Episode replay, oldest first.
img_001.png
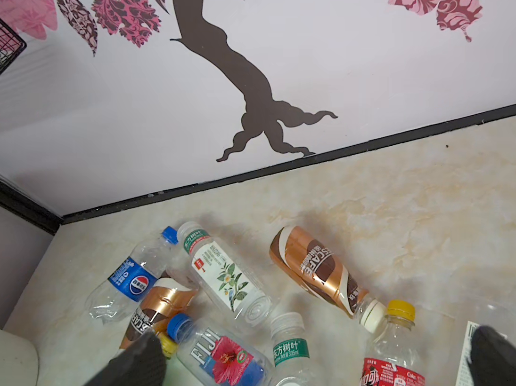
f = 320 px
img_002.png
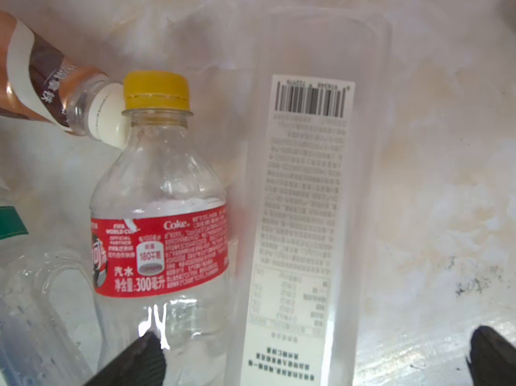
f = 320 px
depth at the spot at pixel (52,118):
0.19 metres
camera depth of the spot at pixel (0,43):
0.18 metres
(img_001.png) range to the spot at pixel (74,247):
0.75 metres
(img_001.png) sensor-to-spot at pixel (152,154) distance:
0.67 metres
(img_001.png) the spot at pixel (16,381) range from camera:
0.55 metres
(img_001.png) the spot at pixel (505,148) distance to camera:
0.41 metres
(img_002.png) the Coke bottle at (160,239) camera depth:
0.15 metres
